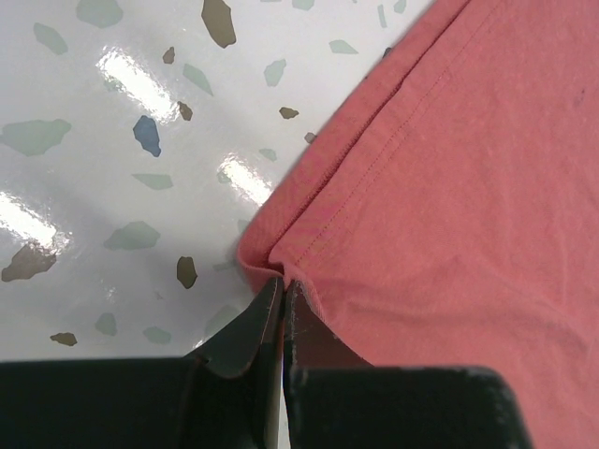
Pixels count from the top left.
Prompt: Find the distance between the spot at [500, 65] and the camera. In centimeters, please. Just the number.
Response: 20.7

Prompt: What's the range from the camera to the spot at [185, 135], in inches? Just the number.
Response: 5.9

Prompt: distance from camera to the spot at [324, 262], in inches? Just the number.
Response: 6.8

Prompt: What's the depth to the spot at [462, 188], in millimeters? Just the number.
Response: 204

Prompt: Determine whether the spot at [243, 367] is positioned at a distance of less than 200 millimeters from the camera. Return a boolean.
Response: true

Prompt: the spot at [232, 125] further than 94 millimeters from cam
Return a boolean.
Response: true

